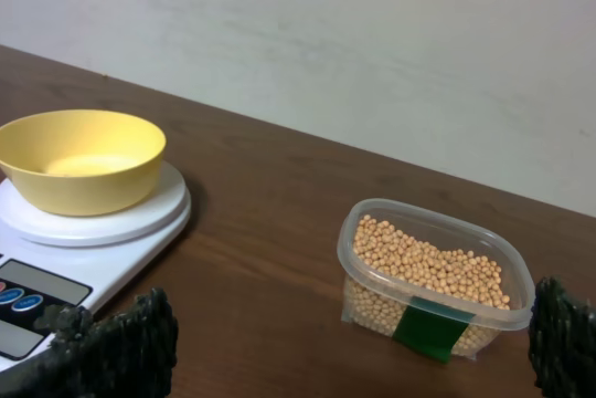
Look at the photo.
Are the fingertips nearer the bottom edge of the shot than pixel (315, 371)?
No.
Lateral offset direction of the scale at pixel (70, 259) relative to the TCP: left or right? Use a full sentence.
To center on the scale at pixel (70, 259), the arm must translate left.
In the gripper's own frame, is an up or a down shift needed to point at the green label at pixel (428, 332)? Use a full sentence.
For pointing at the green label at pixel (428, 332), the required vertical shift in the gripper frame is down.
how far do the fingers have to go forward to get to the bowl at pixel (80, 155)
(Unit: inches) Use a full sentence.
The approach-axis offset between the TCP and the bowl at pixel (80, 155) is 9.6 in.
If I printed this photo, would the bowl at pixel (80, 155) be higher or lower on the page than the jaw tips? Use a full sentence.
In the photo, the bowl at pixel (80, 155) appears higher than the jaw tips.
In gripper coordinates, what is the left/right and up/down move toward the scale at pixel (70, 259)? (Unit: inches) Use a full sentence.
The alignment correction needed for the scale at pixel (70, 259) in the gripper's frame is 8.2 in to the left and 3.2 in down.
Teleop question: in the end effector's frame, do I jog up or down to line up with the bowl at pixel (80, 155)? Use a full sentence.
To aim directly at the bowl at pixel (80, 155), the end effector must shift, in its own frame, down.
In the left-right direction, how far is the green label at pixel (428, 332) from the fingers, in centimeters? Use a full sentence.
Seen from the wrist camera, the green label at pixel (428, 332) is offset from the fingertips by 6.3 cm to the right.
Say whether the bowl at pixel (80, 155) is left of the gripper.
Yes.
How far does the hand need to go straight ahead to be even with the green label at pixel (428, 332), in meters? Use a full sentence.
Projected onto the approach axis, the distance from the fingertips to the green label at pixel (428, 332) comes to 0.137 m.
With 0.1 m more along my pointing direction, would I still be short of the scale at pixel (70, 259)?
Yes.
